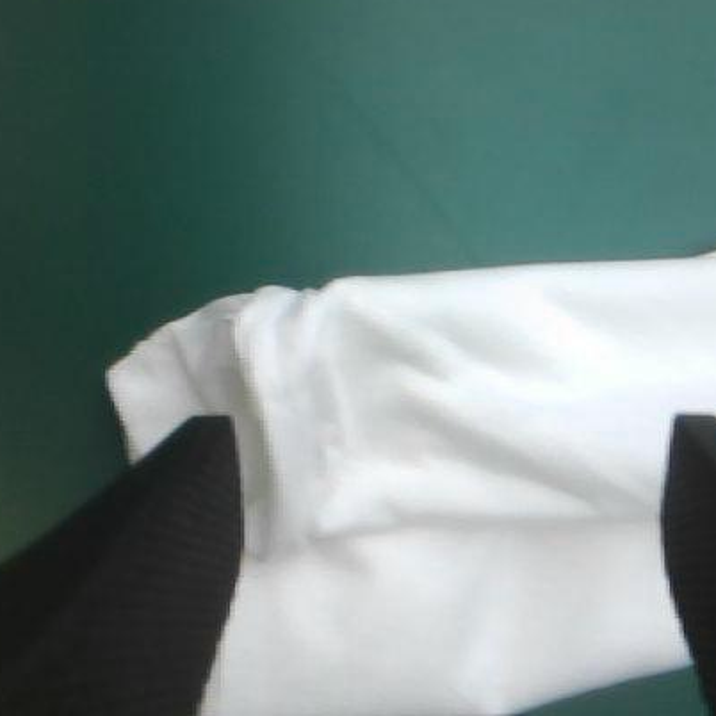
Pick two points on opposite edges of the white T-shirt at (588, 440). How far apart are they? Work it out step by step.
Actual size ≈ 12.9 cm
Opposite edges: (565, 264), (621, 679)
Apparent size = √((621 − 565)² + (679 − 264)²) = 419 px
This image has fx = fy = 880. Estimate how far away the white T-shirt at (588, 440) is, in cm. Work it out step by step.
Depth = focal length × actual size / apparent size = 880 × 12.9 / 419 = 27.1 cm
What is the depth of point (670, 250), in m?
0.296
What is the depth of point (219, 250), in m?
0.277
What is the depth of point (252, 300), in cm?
26.7
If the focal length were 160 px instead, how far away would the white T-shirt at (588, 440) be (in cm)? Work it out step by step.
Depth = focal length × actual size / apparent size = 160 × 12.9 / 419 = 4.9 cm
